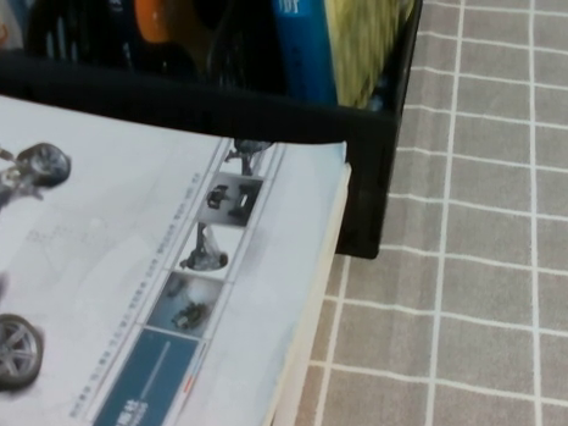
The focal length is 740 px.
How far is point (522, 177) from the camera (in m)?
0.435
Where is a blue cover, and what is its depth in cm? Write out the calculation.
Position in the image: (302, 21)
Endpoints: (283, 55), (329, 49)
Size in pixels = √((329 - 283)² + (55 - 49)²) = 46 px
Actual size ≈ 2.3 cm
Depth = focal length · actual size / size in pixels = 740 · 2.3 / 46 = 37.0 cm
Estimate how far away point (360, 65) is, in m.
0.427
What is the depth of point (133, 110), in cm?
33.2
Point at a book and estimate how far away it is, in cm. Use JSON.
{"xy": [137, 269], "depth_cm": 28.1}
